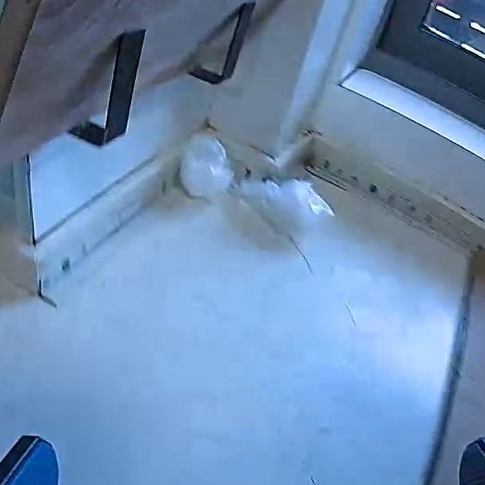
[request] If a detector's box slid from the outer wad at (286, 201) onto the corner wad at (203, 167) by mistake, did it slide right or left?
[reply] Left
[request] Which of the two gets the smaller horizontal pixel coordinate, the corner wad at (203, 167) or the outer wad at (286, 201)?
[reply] The corner wad
